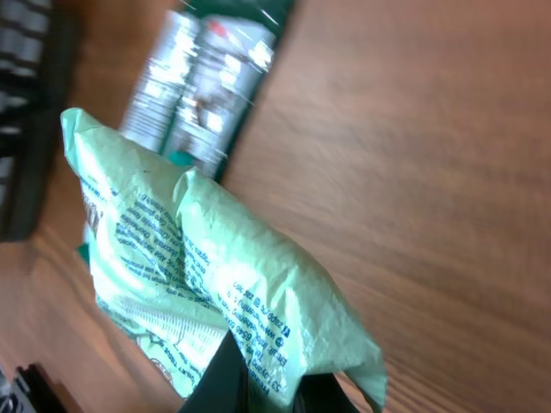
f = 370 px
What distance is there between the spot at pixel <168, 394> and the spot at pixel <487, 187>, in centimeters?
27.9 cm
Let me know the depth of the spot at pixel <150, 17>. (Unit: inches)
Close to 15.0 in.
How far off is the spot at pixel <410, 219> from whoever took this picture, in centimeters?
About 20.6 cm from the camera.
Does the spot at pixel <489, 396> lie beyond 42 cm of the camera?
Nope
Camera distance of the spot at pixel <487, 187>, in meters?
I'd estimate 0.186 m.
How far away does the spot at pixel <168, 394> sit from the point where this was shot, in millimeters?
About 303 mm.
